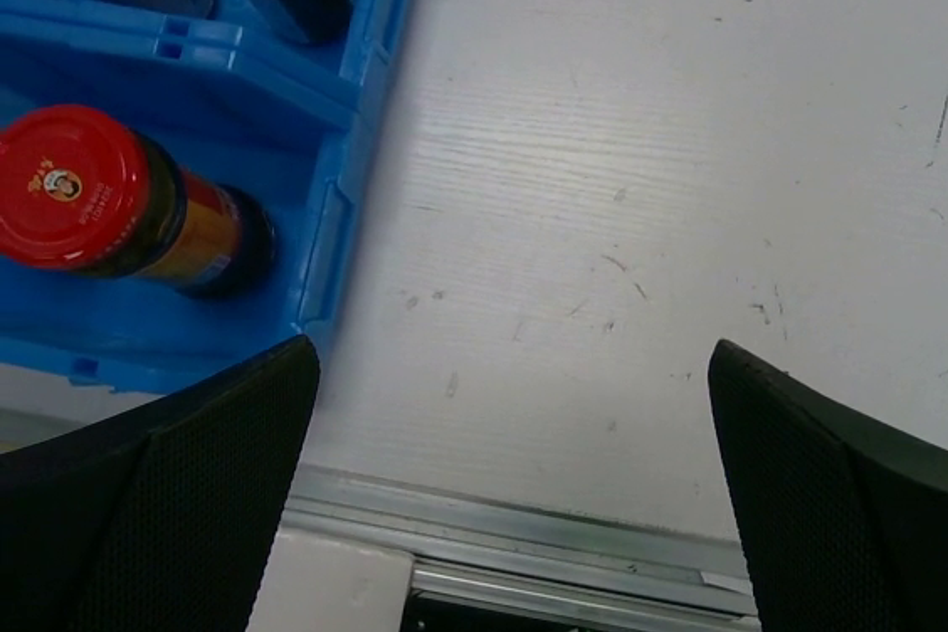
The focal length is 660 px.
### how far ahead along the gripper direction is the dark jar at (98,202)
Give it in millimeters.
Still 96 mm.

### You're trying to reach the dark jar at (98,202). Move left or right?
Easy: left.

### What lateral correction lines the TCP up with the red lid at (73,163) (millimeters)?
Estimate: 173 mm left.

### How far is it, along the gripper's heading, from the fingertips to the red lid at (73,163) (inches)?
Roughly 4.3 in.

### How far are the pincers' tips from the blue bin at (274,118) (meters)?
The gap is 0.244 m.

